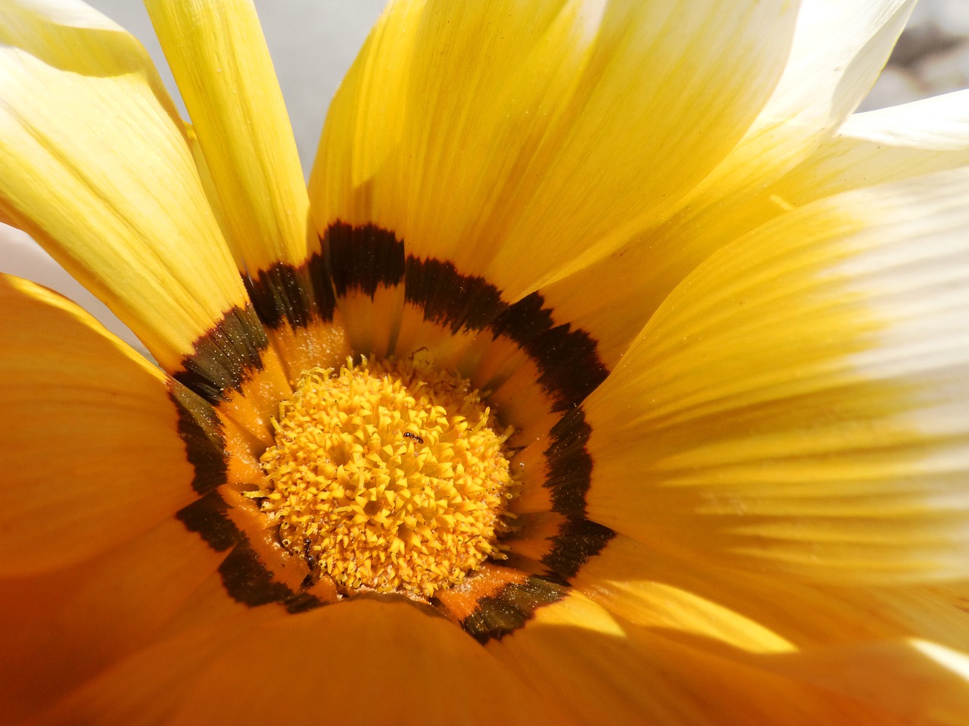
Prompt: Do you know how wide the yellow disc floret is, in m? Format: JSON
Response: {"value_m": 0.016}

